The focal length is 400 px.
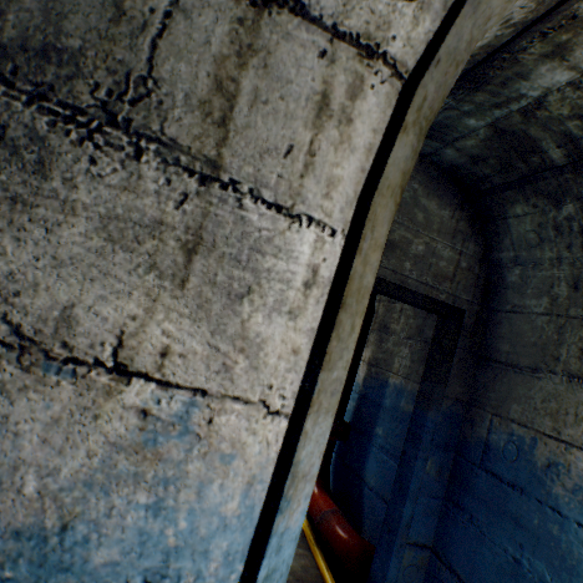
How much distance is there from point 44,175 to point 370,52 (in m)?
0.58

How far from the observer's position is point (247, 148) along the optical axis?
662 mm

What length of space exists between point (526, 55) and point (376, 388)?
305cm

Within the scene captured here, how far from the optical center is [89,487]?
2.00 feet

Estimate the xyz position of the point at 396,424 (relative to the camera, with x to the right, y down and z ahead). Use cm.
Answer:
(91, 112, 342)

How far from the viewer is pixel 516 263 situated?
101 inches

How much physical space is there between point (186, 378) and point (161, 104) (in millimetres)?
433

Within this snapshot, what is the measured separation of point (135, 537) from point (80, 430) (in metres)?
0.18

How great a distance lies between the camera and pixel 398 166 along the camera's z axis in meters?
0.77

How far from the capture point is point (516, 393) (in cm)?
239

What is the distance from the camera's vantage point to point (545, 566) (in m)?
1.97

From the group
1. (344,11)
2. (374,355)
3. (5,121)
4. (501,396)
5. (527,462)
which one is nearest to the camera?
(5,121)

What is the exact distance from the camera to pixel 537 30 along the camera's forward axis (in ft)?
4.18

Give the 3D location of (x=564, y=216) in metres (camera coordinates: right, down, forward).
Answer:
(1.55, -0.43, 2.15)

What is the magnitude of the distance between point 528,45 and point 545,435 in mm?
1926

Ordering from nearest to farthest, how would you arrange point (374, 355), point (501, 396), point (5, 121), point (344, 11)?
point (5, 121)
point (344, 11)
point (501, 396)
point (374, 355)

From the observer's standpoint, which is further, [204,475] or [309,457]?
[309,457]

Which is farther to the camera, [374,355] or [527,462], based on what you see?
[374,355]

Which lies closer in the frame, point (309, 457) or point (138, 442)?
point (138, 442)

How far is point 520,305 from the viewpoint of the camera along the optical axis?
252 centimetres

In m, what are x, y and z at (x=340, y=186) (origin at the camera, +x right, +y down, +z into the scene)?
(0.09, -0.19, 0.72)

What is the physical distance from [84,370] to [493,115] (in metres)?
2.16

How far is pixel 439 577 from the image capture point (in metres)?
2.55
